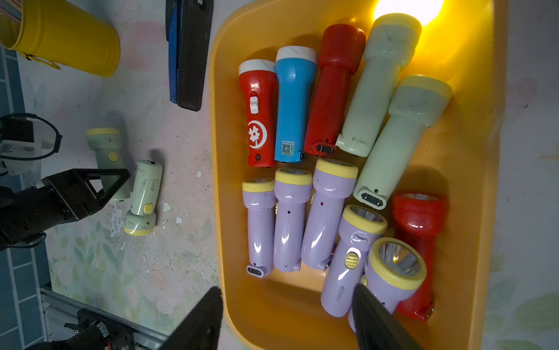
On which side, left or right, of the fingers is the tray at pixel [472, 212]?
right
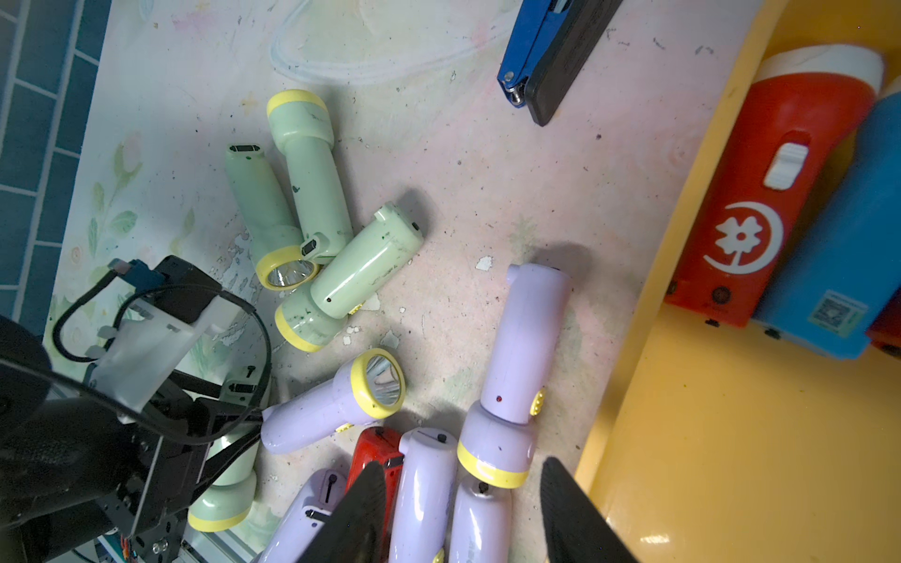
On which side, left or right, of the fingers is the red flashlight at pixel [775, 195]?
right
